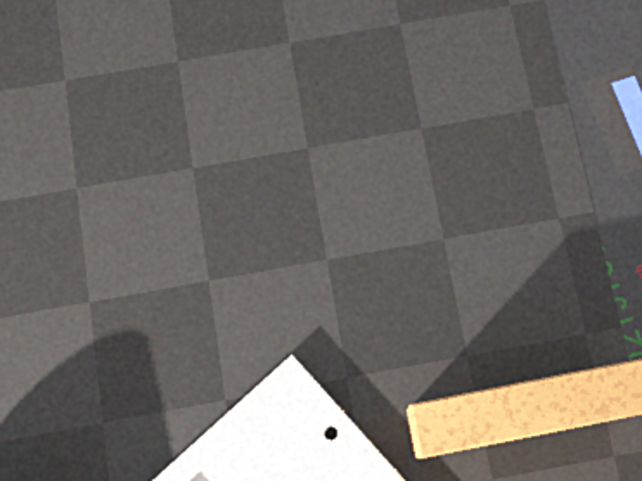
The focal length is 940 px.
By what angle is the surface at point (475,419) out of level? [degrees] 0
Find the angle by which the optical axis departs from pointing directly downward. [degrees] 13
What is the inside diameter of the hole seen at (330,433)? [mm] 6
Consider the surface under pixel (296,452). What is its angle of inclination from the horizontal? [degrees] 0
